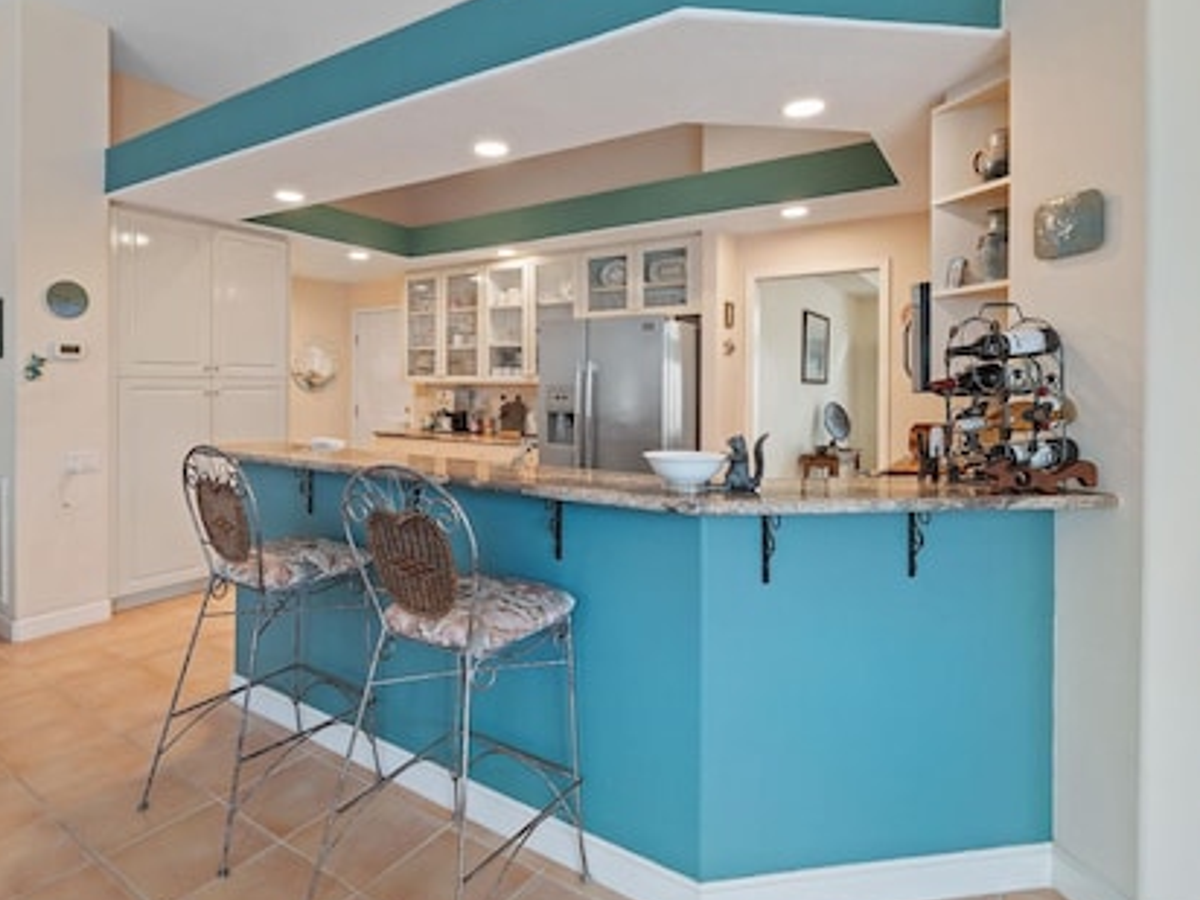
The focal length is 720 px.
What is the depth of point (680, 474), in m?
1.721
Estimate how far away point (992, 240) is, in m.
2.149
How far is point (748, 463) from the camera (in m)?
1.729
